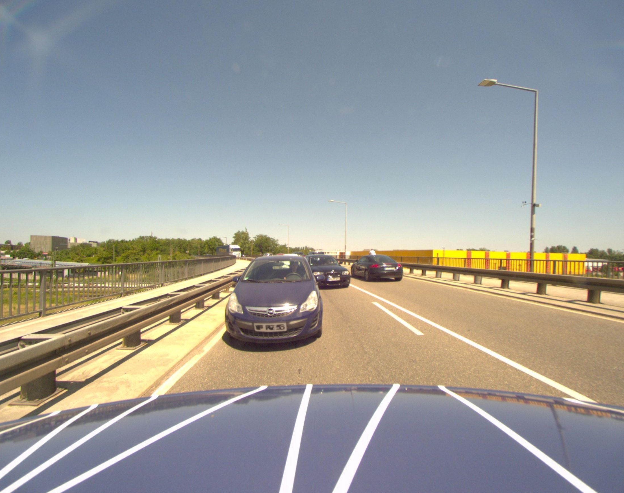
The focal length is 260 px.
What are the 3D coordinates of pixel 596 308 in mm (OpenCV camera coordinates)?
(7069, 1533, 6376)

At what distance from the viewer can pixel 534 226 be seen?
11314mm

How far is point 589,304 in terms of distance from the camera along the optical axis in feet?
21.2

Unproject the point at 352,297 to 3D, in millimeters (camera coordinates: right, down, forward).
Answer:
(1496, 1849, 9315)

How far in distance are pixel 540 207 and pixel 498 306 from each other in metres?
6.70

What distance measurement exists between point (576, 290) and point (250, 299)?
26.7 ft

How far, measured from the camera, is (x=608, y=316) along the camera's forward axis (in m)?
5.80

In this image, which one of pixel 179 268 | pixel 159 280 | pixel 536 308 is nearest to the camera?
pixel 536 308

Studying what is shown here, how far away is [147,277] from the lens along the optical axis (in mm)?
8703

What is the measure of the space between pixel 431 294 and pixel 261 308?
7521mm

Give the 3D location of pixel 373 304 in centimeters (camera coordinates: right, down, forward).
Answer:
(190, 180, 782)

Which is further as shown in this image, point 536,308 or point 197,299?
point 536,308

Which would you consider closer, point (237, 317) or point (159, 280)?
point (237, 317)

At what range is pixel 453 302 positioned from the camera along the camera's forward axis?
26.1 ft

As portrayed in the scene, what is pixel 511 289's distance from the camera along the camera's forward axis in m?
9.93

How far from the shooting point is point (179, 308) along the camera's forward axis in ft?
15.0

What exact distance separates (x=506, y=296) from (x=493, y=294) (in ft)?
1.22

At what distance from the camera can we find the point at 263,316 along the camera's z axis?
3.81 meters

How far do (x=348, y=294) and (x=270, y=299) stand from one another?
6.21m

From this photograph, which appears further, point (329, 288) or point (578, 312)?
point (329, 288)

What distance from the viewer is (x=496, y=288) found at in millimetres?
10168

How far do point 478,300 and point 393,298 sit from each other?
263 centimetres

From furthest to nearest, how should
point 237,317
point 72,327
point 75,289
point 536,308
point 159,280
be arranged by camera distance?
1. point 159,280
2. point 536,308
3. point 75,289
4. point 72,327
5. point 237,317
